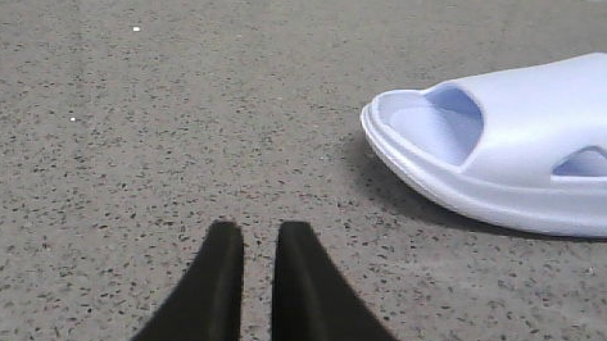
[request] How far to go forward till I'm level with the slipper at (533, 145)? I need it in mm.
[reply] 137 millimetres
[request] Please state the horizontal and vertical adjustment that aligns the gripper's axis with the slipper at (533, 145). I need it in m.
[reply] right 0.113 metres; down 0.042 metres
